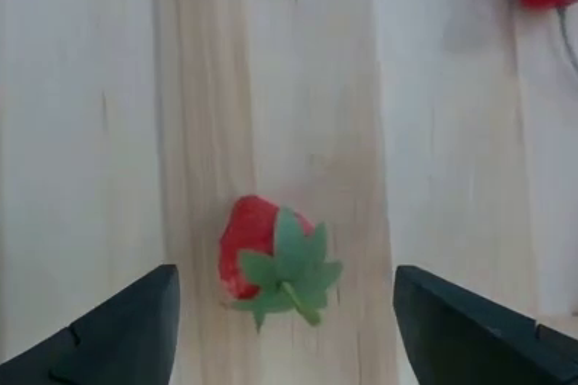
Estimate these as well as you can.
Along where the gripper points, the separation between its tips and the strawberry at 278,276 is 2.0 centimetres.
